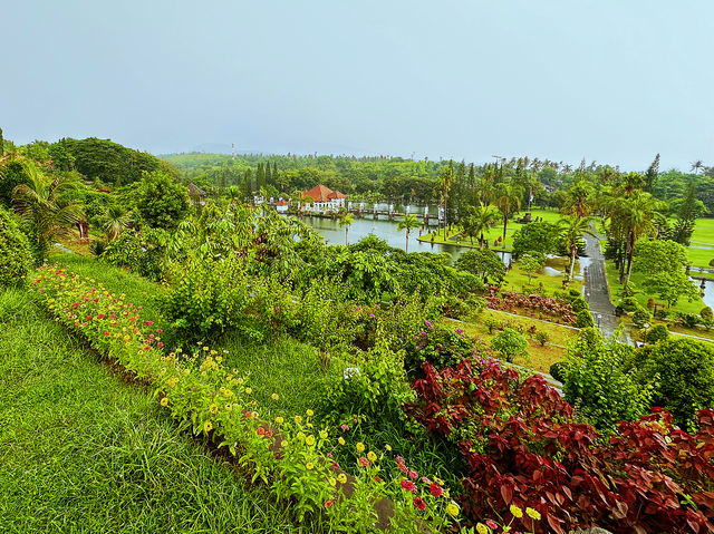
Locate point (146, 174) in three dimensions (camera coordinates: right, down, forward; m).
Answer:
(-15.35, -6.76, 25.06)

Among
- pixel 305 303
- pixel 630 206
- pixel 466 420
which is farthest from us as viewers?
pixel 630 206

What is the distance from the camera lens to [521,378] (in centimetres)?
326

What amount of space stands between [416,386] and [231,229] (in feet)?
13.8

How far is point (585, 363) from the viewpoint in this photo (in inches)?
145

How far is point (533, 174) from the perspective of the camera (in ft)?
252

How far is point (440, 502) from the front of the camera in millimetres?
1936

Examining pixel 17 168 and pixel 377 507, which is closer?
pixel 377 507

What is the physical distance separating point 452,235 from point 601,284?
17.9 m

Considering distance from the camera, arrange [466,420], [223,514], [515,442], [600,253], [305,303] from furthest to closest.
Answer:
1. [600,253]
2. [305,303]
3. [466,420]
4. [515,442]
5. [223,514]

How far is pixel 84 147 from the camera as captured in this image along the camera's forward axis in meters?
40.8

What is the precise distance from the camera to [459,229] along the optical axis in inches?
1512

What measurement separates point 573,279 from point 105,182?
156 ft

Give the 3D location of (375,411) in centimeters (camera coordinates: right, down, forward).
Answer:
(15, 116, 275)

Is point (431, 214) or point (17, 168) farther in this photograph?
point (431, 214)

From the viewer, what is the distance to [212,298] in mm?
3689

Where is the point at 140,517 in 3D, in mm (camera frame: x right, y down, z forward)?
(-1034, 1196, 1636)

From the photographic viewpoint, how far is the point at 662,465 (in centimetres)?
174

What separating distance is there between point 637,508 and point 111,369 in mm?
3615

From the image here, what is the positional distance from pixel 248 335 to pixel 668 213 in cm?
5704

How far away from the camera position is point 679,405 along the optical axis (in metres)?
4.55

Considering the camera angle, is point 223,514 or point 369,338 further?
point 369,338

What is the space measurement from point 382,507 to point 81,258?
8.66 metres
